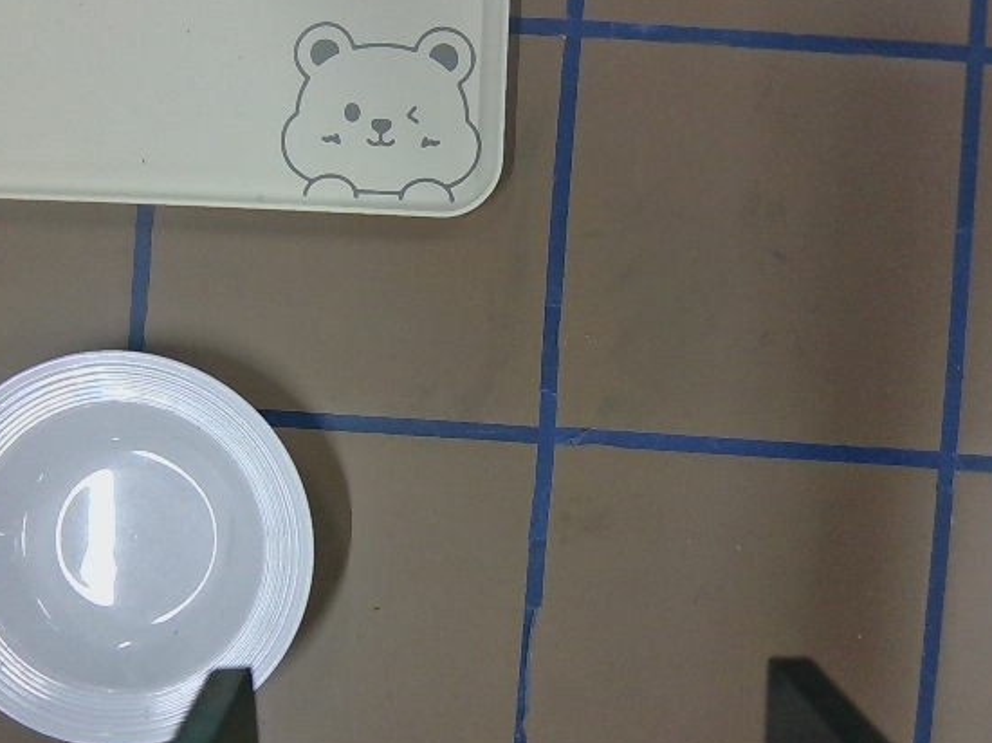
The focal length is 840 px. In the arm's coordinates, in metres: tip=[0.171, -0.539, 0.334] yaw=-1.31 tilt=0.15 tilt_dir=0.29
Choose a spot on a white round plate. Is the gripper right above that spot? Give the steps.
White round plate: at (112, 532)
Going straight down, the gripper lands at: (469, 498)
Gap right in the image ~ -0.209 m
Gap up in the image ~ -0.015 m
Image right, in the arm's axes = (cos(yaw), sin(yaw)) = (cos(-1.31), sin(-1.31)) = (0.258, -0.966)
Image up, in the arm's axes = (-sin(yaw), cos(yaw)) = (0.966, 0.258)
Move = gap right * image right + gap up * image up = -0.209 * (0.258, -0.966) + (-0.015) * (0.966, 0.258) = (-0.068, 0.198) m
New position = tip + move = (0.171, -0.539) + (-0.068, 0.198) = (0.103, -0.341) m
Length of the move = sqrt((-0.068)**2 + 0.198**2) = 0.209 m
Lined up (within 0.02 m)? 0.209 >= 0.02, so no
